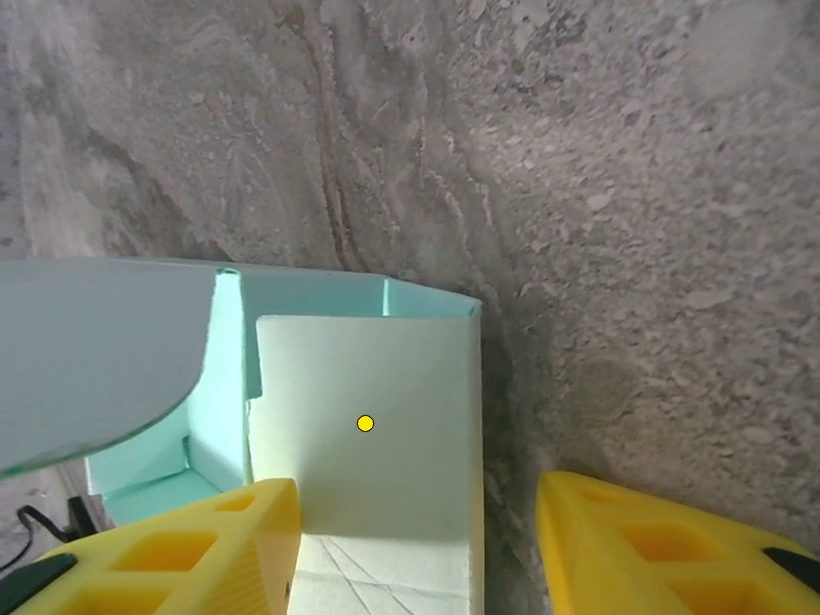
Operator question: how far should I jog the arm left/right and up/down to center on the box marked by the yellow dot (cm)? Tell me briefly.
About 0.9 centimetres to the left and 1.4 centimetres up.
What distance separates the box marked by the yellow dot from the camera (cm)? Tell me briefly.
9.1 centimetres from the camera.
